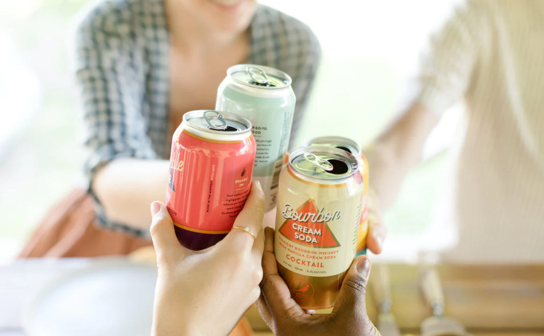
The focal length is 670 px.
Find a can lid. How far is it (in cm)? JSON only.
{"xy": [323, 162], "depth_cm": 52.6}
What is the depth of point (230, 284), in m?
0.507
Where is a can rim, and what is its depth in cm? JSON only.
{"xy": [326, 150], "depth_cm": 54.3}
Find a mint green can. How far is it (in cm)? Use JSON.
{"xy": [263, 116], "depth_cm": 54.4}
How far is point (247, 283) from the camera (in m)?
0.517
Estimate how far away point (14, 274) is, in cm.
79.5
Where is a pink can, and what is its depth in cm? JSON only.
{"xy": [208, 175], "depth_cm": 50.0}
